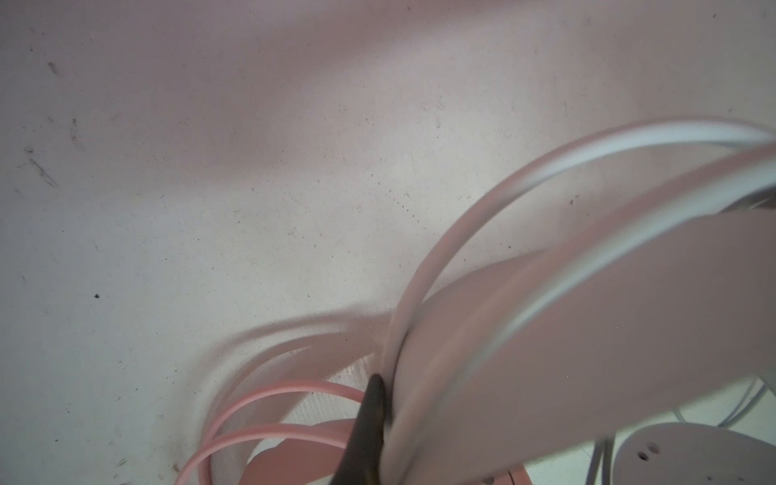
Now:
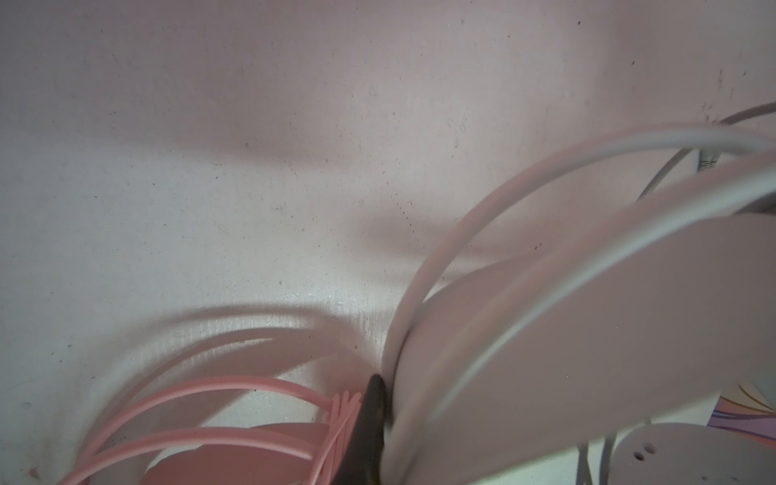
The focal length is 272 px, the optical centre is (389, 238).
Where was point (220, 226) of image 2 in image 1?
[250, 260]
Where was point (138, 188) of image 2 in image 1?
[189, 245]
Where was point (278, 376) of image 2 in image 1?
[328, 378]
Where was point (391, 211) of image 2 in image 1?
[390, 208]
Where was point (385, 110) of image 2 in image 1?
[358, 119]
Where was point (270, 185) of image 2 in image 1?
[279, 216]
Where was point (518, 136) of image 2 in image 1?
[509, 91]
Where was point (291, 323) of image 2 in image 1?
[327, 329]
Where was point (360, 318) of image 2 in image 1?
[388, 315]
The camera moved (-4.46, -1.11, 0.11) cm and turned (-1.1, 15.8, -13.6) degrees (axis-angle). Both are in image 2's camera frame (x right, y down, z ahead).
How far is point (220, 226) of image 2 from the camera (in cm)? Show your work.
Same point in image 1: (250, 260)
Lens distortion: small
With the camera's turn undone = (250, 260) rotated by (1.1, -15.8, 13.6) degrees = (136, 208)
Parallax in x = 136 - 220 = -84 px
Pixels from centre = 136 - 389 = -253 px
Depth = (focal length × move right - pixels from centre × move ahead) / parallax = (272 × (-4.46) - (-253) × 0.11) / (-84) = (-1213.12 - (-27.83)) / (-84) = -1185.29 / (-84) = 14.1 cm
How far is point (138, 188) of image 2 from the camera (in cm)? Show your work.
Same point in image 1: (189, 245)
Lens distortion: small
With the camera's turn undone = (189, 245) rotated by (1.1, -15.8, 13.6) degrees = (46, 168)
Parallax in x = 46 - 138 = -92 px
Pixels from centre = 46 - 389 = -343 px
Depth = (focal length × move right - pixels from centre × move ahead) / parallax = (272 × (-4.46) - (-343) × 0.11) / (-92) = (-1213.12 - (-37.73)) / (-92) = -1175.39 / (-92) = 12.8 cm
